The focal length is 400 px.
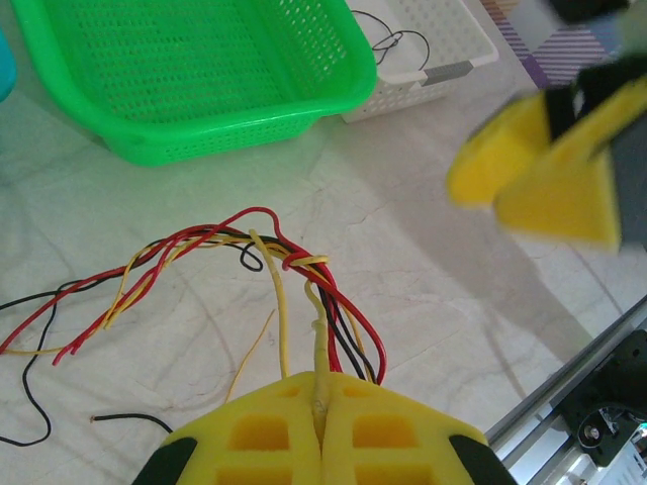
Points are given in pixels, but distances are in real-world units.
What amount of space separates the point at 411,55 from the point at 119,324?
0.494 m

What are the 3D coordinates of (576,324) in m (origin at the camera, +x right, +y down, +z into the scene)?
(0.313, 0.098, 0.475)

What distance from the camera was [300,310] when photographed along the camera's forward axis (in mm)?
348

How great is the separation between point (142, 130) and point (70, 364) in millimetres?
166

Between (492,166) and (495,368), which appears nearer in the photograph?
(492,166)

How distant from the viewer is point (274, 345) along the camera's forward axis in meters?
0.327

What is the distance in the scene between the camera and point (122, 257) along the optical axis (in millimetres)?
308

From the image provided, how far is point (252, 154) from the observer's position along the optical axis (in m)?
0.389

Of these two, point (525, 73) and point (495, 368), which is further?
point (525, 73)

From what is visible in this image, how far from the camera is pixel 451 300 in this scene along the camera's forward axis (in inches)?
16.35

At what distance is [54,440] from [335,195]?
30.0 centimetres

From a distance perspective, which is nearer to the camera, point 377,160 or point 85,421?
point 85,421

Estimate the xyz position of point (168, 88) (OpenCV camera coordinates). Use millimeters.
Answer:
(-142, -148, 375)

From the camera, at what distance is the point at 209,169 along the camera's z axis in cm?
36.5

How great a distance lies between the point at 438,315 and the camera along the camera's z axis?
0.401 m

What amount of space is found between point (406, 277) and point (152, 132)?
0.270m

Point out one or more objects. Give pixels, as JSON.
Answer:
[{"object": "cables", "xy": [304, 265]}]

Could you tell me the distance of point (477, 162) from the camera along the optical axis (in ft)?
0.623
